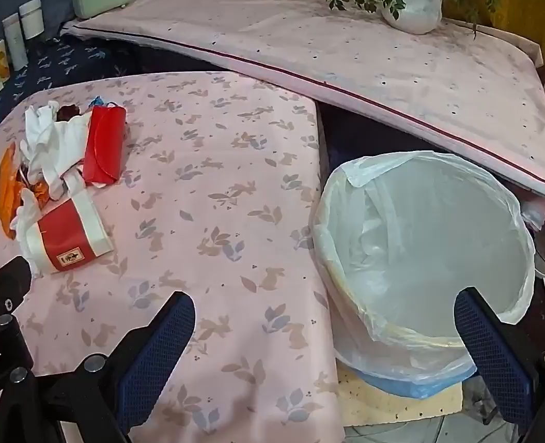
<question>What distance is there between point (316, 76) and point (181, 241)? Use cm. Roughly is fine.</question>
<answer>32cm</answer>
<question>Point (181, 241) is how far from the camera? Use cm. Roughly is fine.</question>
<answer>31cm</answer>
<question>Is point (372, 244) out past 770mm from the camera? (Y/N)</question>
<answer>N</answer>
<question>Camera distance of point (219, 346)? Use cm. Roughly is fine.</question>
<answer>25cm</answer>
